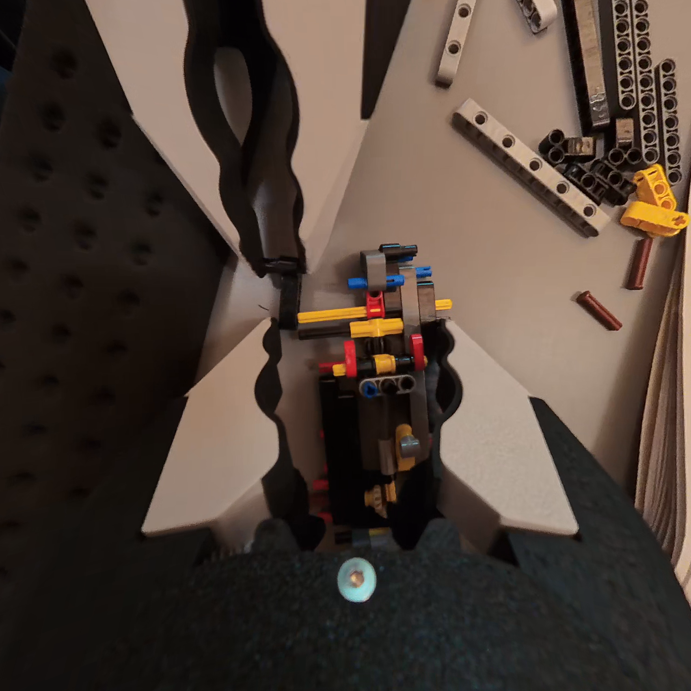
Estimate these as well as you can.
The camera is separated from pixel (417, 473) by 5.7 inches.
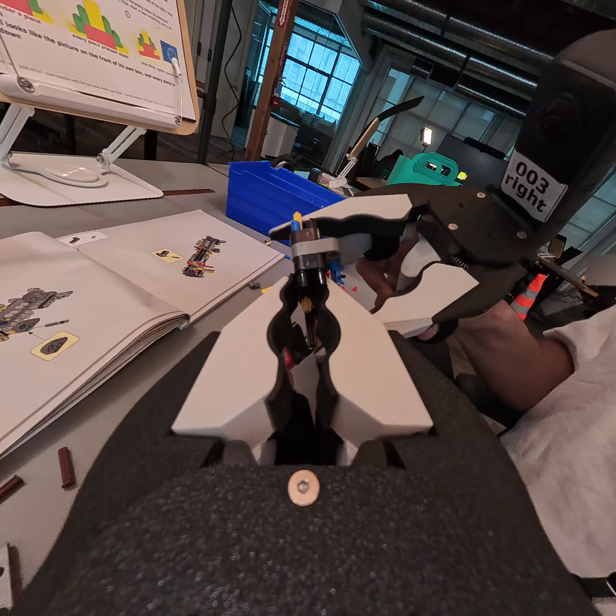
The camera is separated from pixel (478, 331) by 10.5 inches.
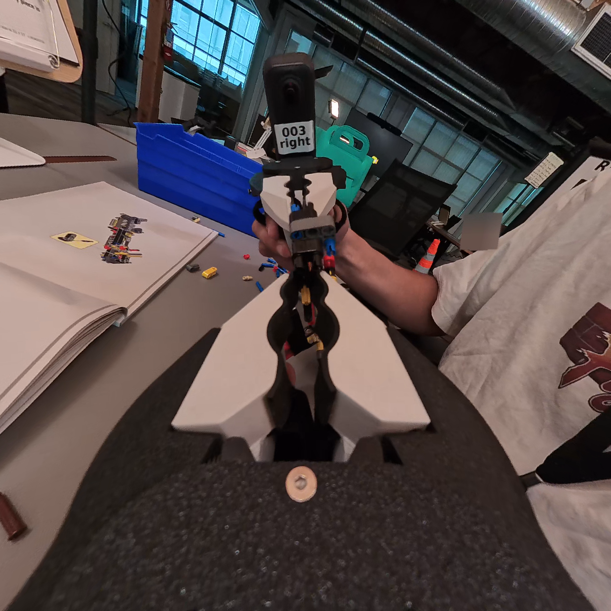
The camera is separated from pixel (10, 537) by 4.6 inches.
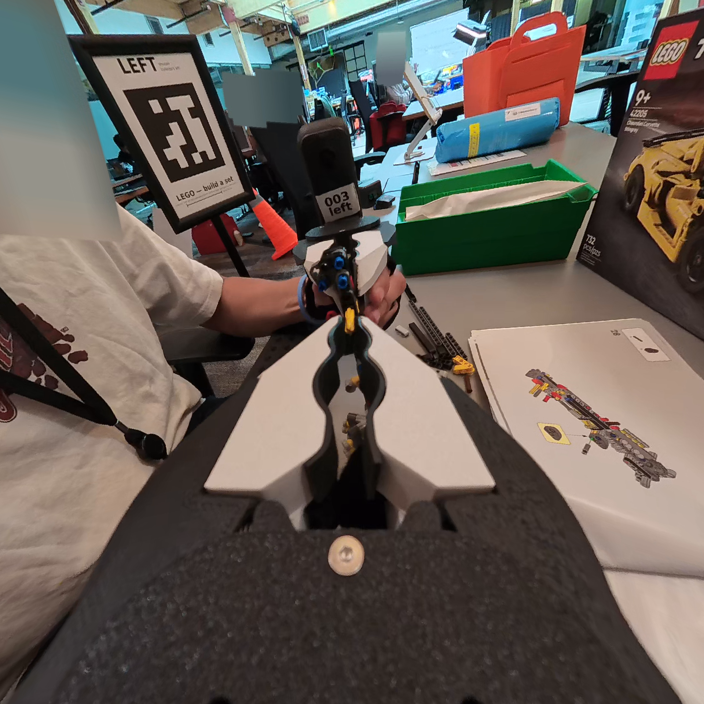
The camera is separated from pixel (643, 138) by 13.2 inches.
